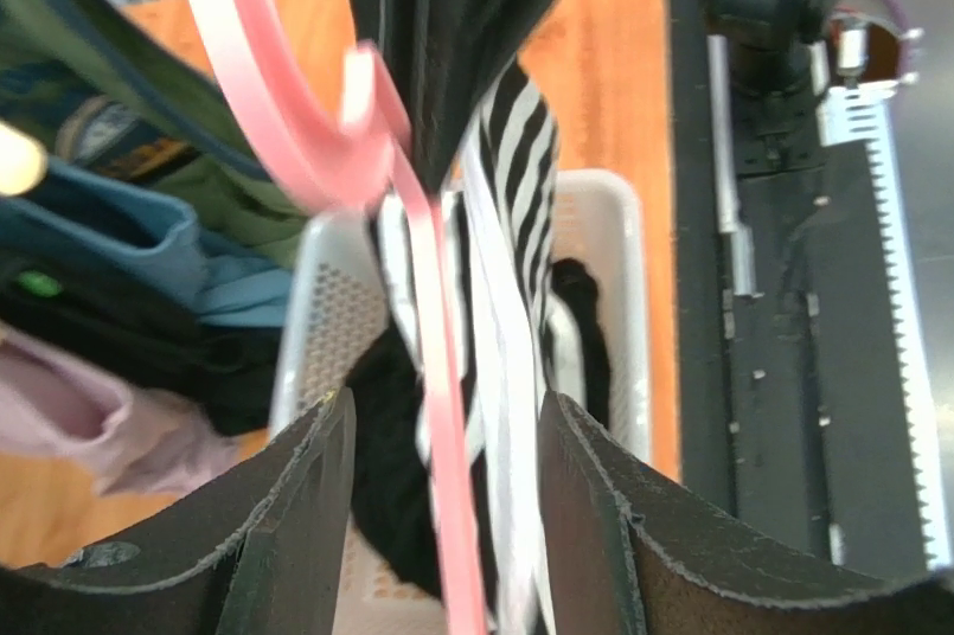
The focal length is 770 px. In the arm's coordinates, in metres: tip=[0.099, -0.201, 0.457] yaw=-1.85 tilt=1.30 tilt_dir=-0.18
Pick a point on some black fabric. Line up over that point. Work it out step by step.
Black fabric: pixel (95, 314)
Spot straight below the gripper: (667, 587)
Error right in the image ≈ -0.285 m
Error up in the image ≈ 0.134 m
Image right, in the arm's axes = (cos(yaw), sin(yaw)) = (cos(-1.85), sin(-1.85)) = (-0.276, -0.961)
Image up, in the arm's axes = (-sin(yaw), cos(yaw)) = (0.961, -0.276)
Move = error right * image right + error up * image up = -0.285 * (-0.276, -0.961) + 0.134 * (0.961, -0.276) = (0.207, 0.237) m
Target = tip + move = (0.099, -0.201) + (0.207, 0.237) = (0.306, 0.036) m
Distance to move = sqrt(0.207^2 + 0.237^2) = 0.315 m
Lined up before the move (within 0.02 m)? 0.315 >= 0.02, so no
